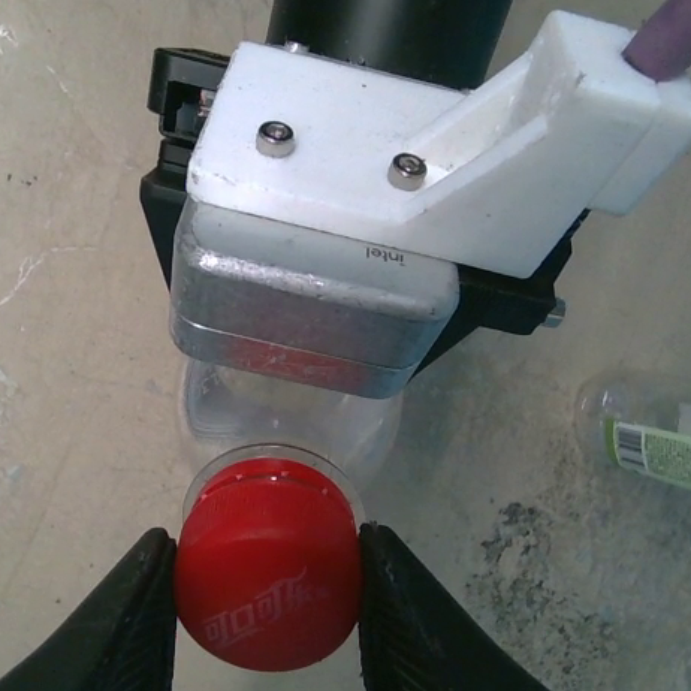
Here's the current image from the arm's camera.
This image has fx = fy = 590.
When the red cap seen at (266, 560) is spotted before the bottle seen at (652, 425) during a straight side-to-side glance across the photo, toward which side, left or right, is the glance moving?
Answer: right
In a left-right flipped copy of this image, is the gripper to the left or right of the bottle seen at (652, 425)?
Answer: right
